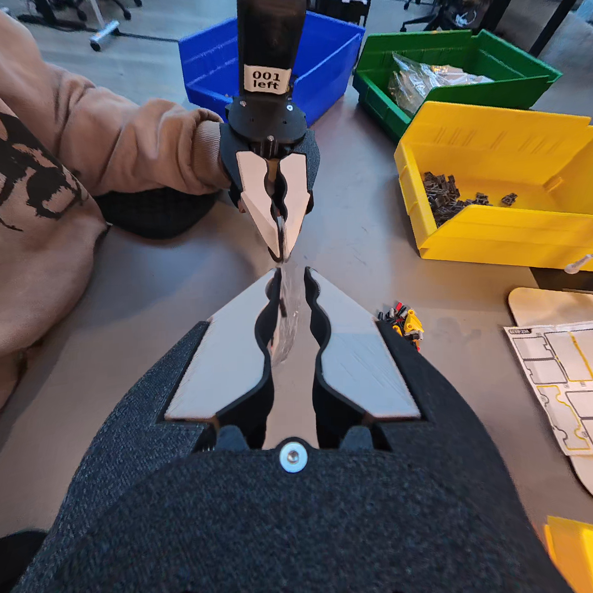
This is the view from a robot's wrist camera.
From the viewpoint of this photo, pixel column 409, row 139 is 39 cm away.
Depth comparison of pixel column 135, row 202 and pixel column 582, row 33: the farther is pixel column 582, row 33.
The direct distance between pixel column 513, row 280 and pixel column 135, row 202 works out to 51 cm.
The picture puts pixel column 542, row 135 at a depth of 38 cm.
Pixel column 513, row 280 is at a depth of 34 cm.
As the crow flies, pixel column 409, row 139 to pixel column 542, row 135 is 20 cm.
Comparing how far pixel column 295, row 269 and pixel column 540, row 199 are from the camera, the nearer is pixel column 295, row 269.
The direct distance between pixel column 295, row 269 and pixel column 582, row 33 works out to 592 cm.
